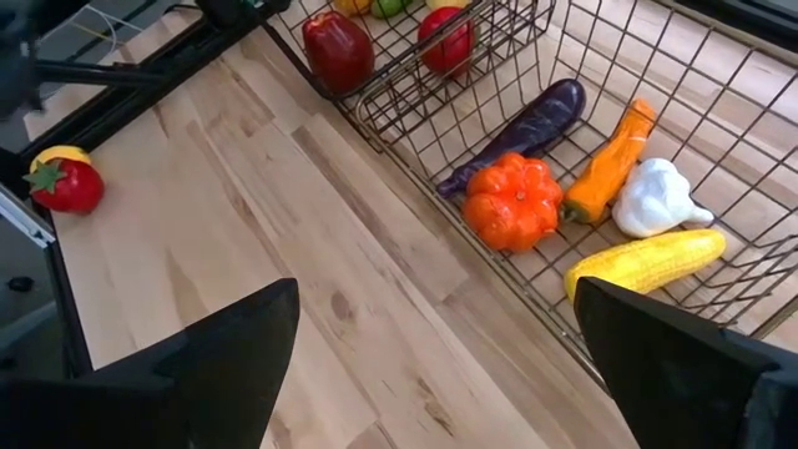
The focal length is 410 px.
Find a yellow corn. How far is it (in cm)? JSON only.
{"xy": [644, 263], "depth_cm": 29.7}
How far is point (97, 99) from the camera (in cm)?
59.9
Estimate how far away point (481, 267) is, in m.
0.367
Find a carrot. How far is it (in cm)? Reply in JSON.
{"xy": [596, 186], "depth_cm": 33.2}
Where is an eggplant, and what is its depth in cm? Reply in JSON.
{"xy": [550, 114], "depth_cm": 37.1}
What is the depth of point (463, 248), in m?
0.379
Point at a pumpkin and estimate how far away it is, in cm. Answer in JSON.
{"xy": [514, 193], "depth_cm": 32.3}
